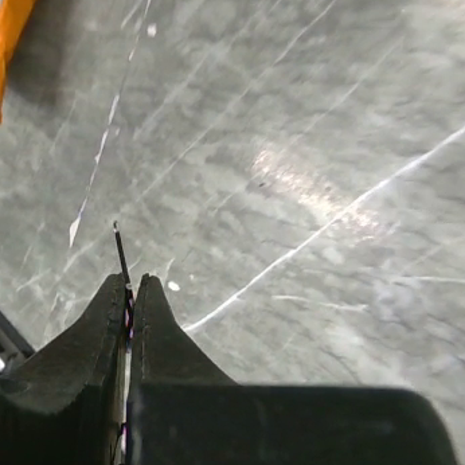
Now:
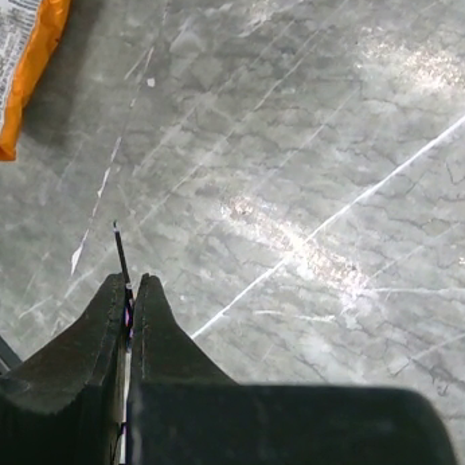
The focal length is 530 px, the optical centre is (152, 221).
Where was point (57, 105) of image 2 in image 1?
[46, 58]
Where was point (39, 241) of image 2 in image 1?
[34, 210]
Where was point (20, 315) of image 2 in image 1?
[18, 288]
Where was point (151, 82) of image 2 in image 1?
[152, 30]
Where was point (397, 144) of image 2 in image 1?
[451, 107]
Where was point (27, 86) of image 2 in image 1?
[10, 38]
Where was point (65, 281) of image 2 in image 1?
[63, 254]
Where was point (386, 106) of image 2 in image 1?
[438, 60]
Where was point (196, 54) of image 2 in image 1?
out of view
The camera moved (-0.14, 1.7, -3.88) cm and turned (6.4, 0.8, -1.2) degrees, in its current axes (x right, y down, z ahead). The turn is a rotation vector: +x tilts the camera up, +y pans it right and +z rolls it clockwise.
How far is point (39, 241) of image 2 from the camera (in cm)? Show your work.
Same point in image 1: (34, 210)
Lens distortion: small
Corrected for the turn = (34, 210) rotated by (-6.4, -0.8, 1.2) degrees = (25, 267)
Parallax in y = 267 − 241 = 26 px
Pixels from centre = 267 − 221 = 46 px
Depth = (focal length × move down − pixels from centre × move ahead) / parallax = (530 × 1.7 − 46 × (-3.88)) / 26 = (901 − (-178.48)) / 26 = 1079.48 / 26 = 41.5 cm
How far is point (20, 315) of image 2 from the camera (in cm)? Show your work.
Same point in image 1: (18, 288)
Lens distortion: small
Corrected for the turn = (18, 288) rotated by (-6.4, -0.8, 1.2) degrees = (5, 347)
Parallax in y = 347 − 315 = 32 px
Pixels from centre = 347 − 221 = 126 px
Depth = (focal length × move down − pixels from centre × move ahead) / parallax = (530 × 1.7 − 126 × (-3.88)) / 32 = (901 − (-488.88)) / 32 = 1389.88 / 32 = 43.4 cm
